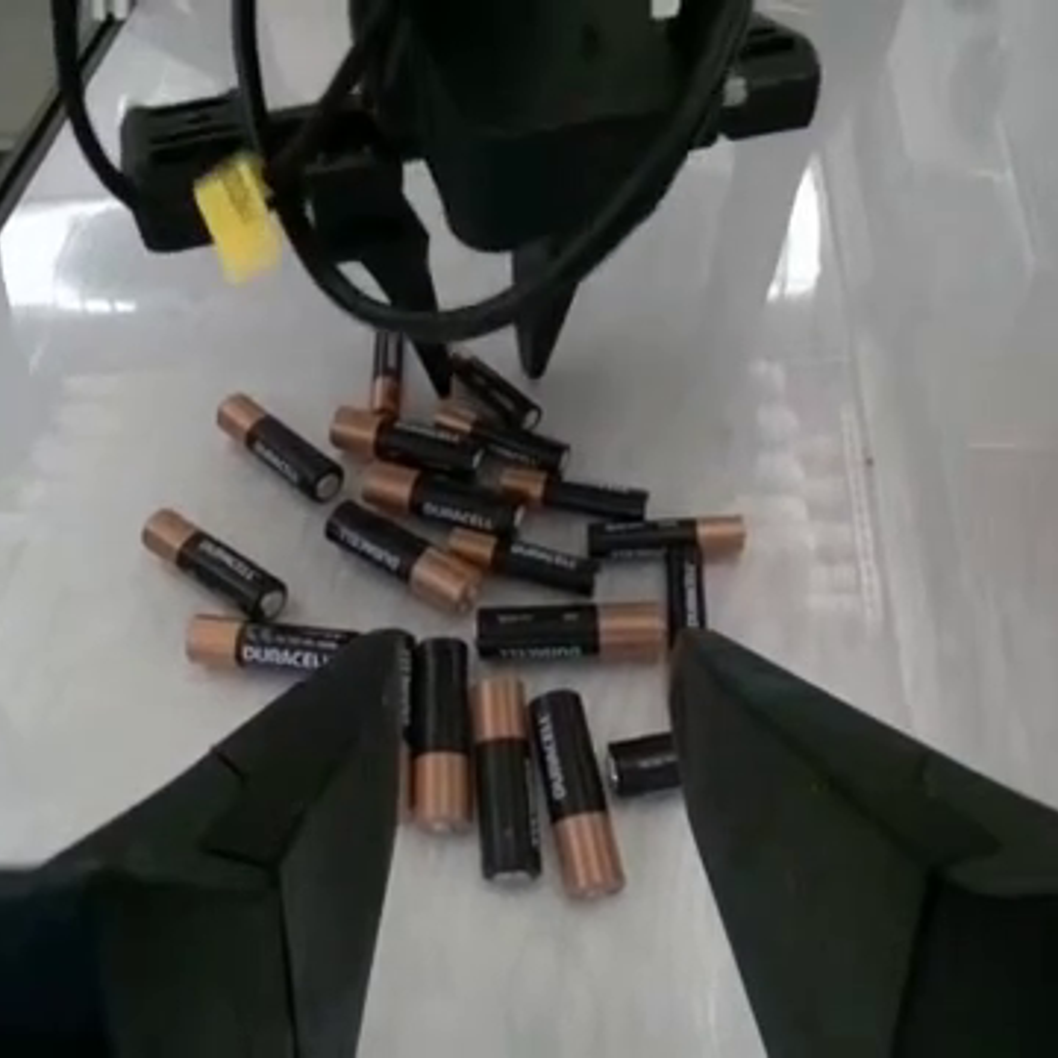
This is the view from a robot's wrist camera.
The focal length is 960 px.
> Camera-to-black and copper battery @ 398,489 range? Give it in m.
0.282
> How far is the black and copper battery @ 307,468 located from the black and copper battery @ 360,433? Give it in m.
0.020
